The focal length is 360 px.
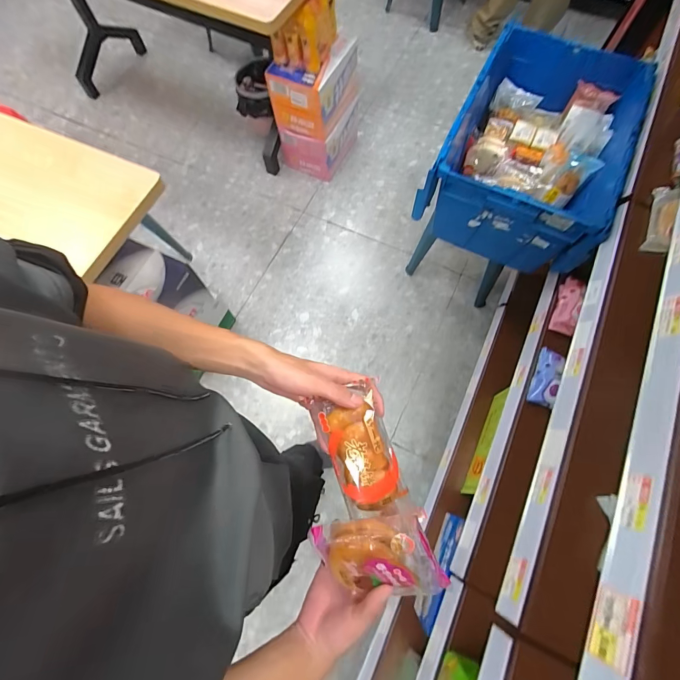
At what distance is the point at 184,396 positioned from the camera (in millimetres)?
359

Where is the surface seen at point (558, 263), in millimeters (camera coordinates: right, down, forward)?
(584, -203, 968)

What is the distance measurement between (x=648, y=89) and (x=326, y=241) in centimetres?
118.8

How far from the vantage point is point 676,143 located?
847 mm

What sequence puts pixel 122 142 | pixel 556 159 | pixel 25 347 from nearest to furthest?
1. pixel 25 347
2. pixel 556 159
3. pixel 122 142

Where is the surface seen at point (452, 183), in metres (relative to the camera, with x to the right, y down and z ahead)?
(0.275, -0.382, 0.886)

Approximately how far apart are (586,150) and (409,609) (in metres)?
1.432

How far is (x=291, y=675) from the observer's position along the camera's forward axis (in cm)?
36.6

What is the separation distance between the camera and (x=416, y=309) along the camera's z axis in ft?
5.179

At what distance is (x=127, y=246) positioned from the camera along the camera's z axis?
111.0 centimetres

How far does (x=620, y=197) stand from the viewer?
0.866m

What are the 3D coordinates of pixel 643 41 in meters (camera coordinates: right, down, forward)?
(1.130, -1.113, 1.349)

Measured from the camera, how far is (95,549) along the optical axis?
0.191 meters

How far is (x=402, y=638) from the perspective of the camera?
104.4 centimetres

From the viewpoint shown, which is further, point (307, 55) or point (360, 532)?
point (307, 55)

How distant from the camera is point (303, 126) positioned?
1.589 metres

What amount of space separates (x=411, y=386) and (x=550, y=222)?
30.71 inches

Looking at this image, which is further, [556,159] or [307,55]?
[307,55]

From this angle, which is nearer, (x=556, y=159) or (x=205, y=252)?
(x=556, y=159)

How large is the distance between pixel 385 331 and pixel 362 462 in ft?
3.817

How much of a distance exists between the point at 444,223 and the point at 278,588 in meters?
1.244

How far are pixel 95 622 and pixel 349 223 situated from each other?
5.653 ft

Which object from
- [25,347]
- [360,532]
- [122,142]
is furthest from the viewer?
[122,142]
